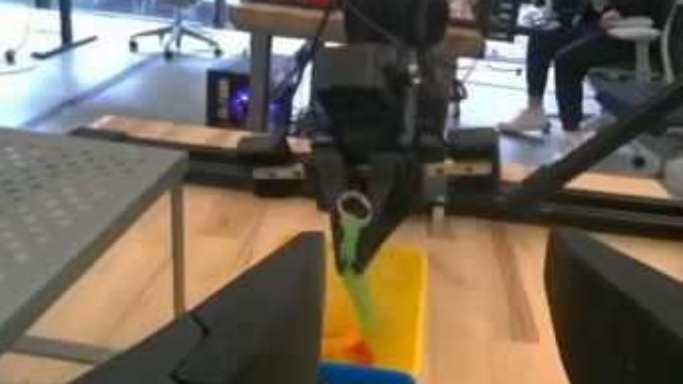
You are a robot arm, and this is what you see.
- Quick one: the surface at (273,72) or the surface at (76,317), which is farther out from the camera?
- The surface at (273,72)
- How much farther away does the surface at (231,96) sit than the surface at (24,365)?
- 2259 mm
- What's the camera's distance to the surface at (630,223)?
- 684 mm
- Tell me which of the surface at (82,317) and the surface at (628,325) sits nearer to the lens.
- The surface at (628,325)
